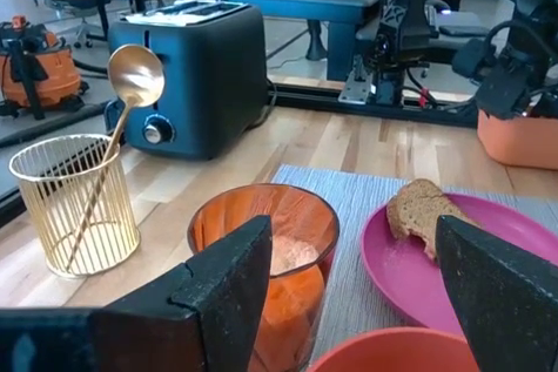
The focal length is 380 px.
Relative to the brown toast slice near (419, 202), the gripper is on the left.
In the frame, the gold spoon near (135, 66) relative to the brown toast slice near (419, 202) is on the left.
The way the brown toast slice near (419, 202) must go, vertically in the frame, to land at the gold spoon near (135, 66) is up.
